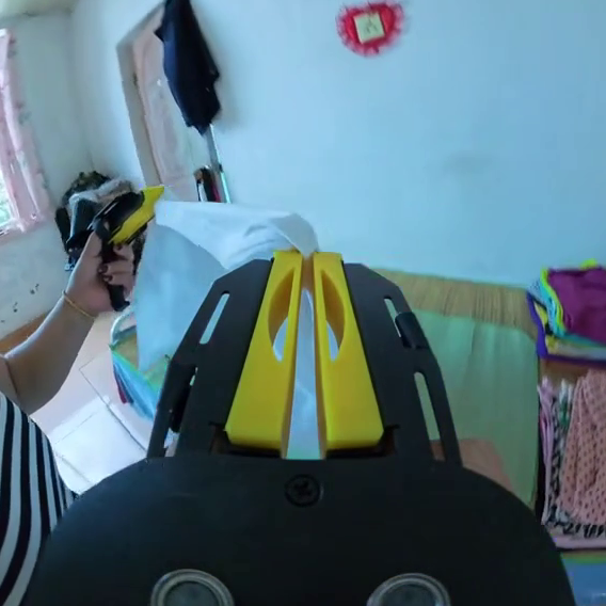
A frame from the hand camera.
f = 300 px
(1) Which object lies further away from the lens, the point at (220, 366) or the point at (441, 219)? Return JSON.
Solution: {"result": "point at (441, 219)"}
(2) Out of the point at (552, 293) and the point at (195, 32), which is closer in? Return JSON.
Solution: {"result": "point at (552, 293)"}
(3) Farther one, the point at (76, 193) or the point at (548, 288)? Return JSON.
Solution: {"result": "point at (76, 193)"}
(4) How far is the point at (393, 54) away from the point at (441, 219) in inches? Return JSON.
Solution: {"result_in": 29.1}
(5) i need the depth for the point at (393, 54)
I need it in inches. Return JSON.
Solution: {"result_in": 35.8}
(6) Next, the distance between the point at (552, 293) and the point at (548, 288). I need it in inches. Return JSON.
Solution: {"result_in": 1.5}
